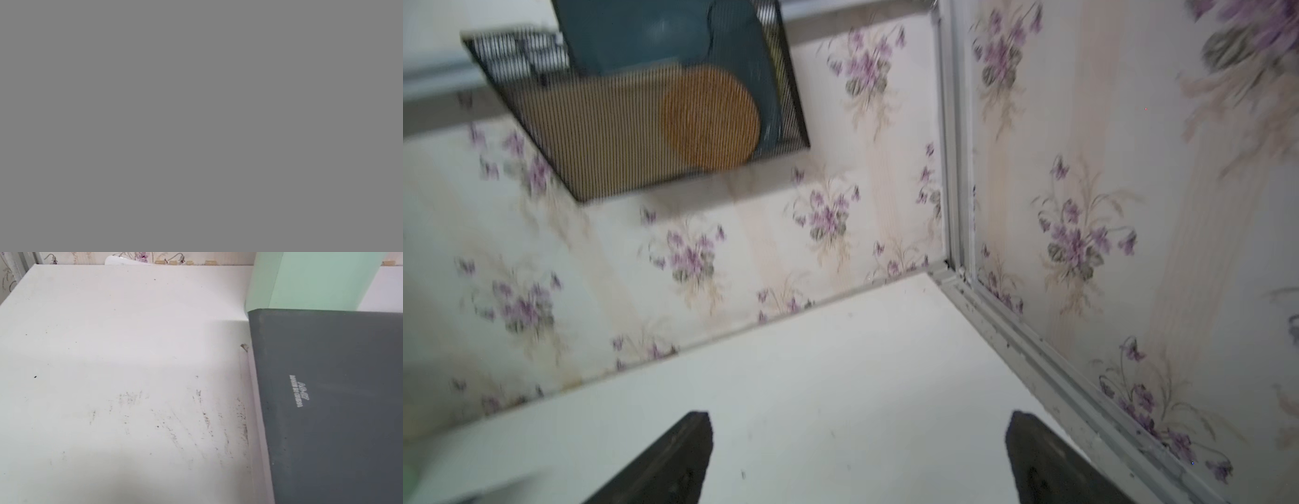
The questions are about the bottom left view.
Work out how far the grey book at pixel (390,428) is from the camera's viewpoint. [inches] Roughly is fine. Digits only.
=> 7
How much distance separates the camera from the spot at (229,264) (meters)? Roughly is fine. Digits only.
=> 0.44
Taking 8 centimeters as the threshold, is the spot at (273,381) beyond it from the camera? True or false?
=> True
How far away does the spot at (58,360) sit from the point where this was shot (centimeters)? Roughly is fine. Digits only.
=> 26
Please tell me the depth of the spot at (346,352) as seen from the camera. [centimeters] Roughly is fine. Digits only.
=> 22
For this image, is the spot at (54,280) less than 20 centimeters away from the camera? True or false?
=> False
